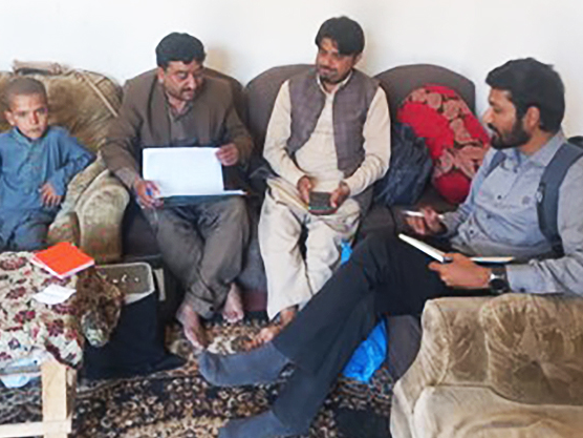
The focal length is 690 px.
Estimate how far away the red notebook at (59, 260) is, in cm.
199.2
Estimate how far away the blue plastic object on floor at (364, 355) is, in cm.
229.9
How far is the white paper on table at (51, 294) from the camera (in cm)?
185.2
